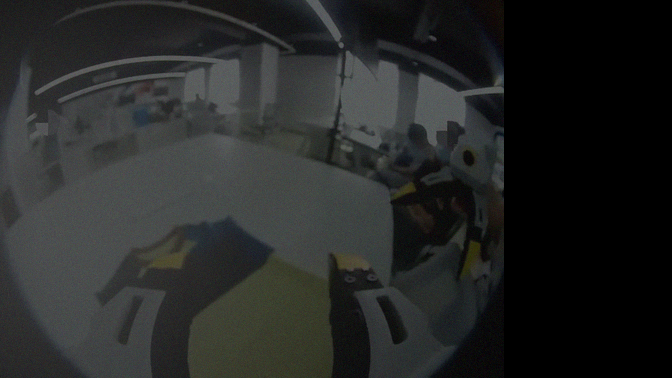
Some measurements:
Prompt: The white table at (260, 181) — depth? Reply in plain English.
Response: It's roughly 0.573 metres from the lens.

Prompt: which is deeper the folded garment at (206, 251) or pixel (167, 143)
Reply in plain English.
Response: Pixel (167, 143) lies farther out.

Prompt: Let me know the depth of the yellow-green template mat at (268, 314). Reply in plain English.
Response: The camera is 0.200 metres from the yellow-green template mat at (268, 314).

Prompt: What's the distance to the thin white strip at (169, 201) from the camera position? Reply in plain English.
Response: That's 0.441 metres.

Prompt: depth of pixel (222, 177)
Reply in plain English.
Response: That's 0.584 metres.

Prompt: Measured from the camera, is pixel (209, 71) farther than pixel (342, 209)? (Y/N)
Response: Y

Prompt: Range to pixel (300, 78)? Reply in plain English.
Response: It's roughly 4.051 metres from the lens.

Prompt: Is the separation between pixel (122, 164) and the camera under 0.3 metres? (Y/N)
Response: N

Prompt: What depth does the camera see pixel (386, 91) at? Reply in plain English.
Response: Estimated at 2.758 metres.

